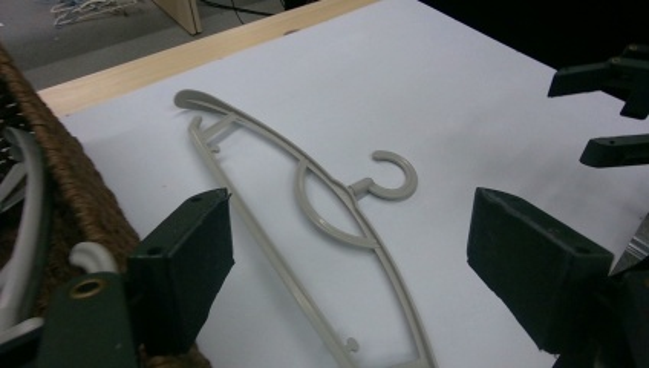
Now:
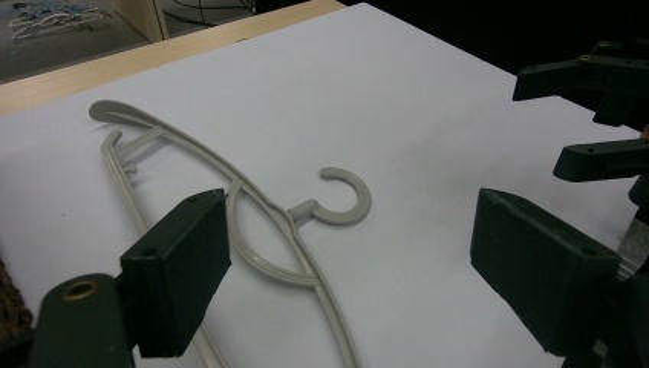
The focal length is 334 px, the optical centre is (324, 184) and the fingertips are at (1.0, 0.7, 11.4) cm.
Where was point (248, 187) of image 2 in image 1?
[313, 166]
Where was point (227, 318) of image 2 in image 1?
[305, 270]
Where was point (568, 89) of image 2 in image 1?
[599, 87]
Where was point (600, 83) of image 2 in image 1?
[628, 82]
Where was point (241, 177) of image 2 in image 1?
[306, 157]
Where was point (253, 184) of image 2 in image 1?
[317, 164]
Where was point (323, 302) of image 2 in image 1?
[384, 263]
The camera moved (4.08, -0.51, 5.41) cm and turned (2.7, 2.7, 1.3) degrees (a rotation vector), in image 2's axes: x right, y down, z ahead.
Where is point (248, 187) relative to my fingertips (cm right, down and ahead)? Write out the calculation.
Same point in image 1: (313, 166)
Lens distortion: small
Corrected for the turn = (313, 166) rotated by (-2.7, -2.7, -1.3) degrees = (297, 182)
Shift in x = 297 - 248 = 49 px
Pixels from centre = 297 - 324 = -27 px
Depth = (focal length · move right - pixels from centre · move ahead) / shift = (334 · 4.08 - (-27) · 5.41) / 49 = (1362.72 - (-146.07)) / 49 = 1508.79 / 49 = 30.8 cm
Right of the camera = (x - centre x) · depth / focal length = (248 - 324) · 30.8 / 334 = -7.0 cm
Down from the camera = (y - centre y) · depth / focal length = (187 - 184) · 30.8 / 334 = 0.3 cm
Offset = (right, down, depth) - fingertips = (-7.0, 0.3, 30.8) - (1.0, 0.7, 11.4) = (-8.0, -0.4, 19.4) cm
Between the fingers? no
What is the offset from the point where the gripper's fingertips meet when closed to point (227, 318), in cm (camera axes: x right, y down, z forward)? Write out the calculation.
Same point in image 1: (305, 270)
Lens distortion: small
Corrected for the turn = (305, 270) rotated by (-2.7, -2.7, -1.3) degrees = (291, 288)
Shift in x = 291 - 227 = 64 px
Pixels from centre = 291 - 324 = -33 px
Depth = (focal length · move right - pixels from centre · move ahead) / shift = (334 · 4.08 - (-33) · 5.41) / 64 = (1362.72 - (-178.53)) / 64 = 1541.25 / 64 = 24.1 cm
Right of the camera = (x - centre x) · depth / focal length = (227 - 324) · 24.1 / 334 = -7.0 cm
Down from the camera = (y - centre y) · depth / focal length = (318 - 184) · 24.1 / 334 = 9.7 cm
Offset = (right, down, depth) - fingertips = (-7.0, 9.7, 24.1) - (1.0, 0.7, 11.4) = (-8.0, 9.0, 12.7) cm
Between the fingers? no
